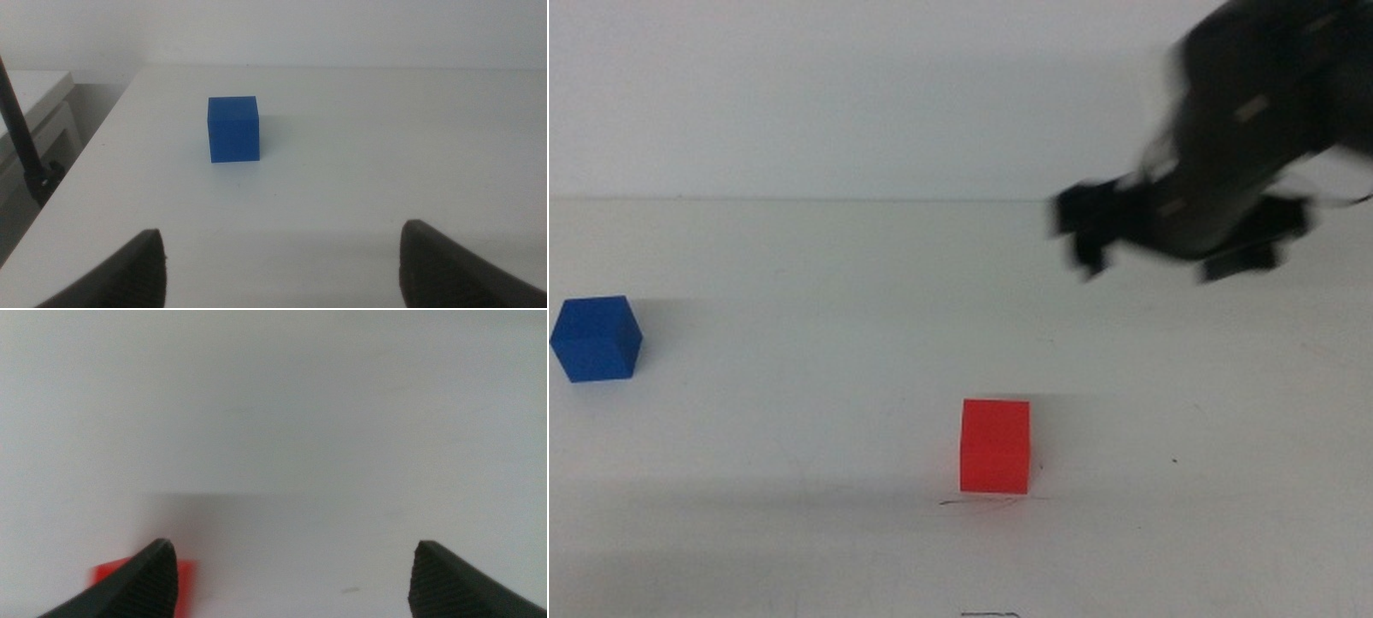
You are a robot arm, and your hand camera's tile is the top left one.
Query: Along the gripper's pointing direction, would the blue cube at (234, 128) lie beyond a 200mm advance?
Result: yes
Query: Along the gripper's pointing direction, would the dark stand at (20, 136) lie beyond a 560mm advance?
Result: no
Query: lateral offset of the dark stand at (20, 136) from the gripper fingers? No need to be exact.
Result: Approximately 0.28m to the left.
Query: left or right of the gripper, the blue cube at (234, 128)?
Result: Hmm, left.
